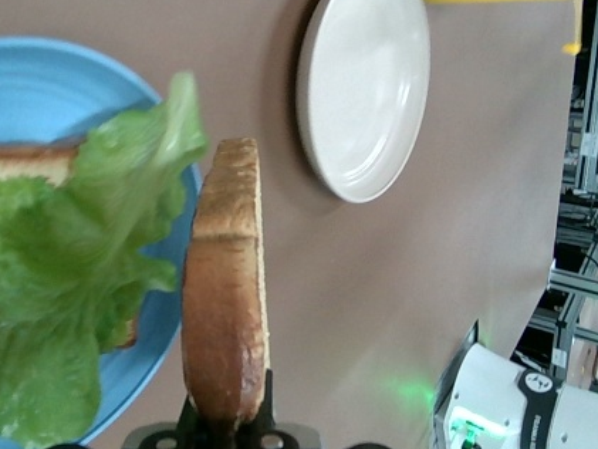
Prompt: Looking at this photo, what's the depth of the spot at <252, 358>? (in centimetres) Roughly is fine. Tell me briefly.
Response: Roughly 13 cm.

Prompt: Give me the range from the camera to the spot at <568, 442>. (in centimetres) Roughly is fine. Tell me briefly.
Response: That's 82 cm.

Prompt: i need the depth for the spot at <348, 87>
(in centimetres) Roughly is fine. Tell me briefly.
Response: The camera is 47 cm from the spot at <348, 87>.

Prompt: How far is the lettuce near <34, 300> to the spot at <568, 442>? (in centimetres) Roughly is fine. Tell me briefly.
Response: About 82 cm, straight-line.

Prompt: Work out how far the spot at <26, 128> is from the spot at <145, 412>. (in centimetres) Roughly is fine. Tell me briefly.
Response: Estimated: 20 cm.

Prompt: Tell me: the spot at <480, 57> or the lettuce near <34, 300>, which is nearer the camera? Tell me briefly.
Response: The lettuce near <34, 300> is closer to the camera.

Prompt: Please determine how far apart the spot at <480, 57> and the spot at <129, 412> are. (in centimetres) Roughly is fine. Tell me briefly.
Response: Just about 64 cm.

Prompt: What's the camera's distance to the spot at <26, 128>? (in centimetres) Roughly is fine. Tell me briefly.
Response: Around 25 cm.

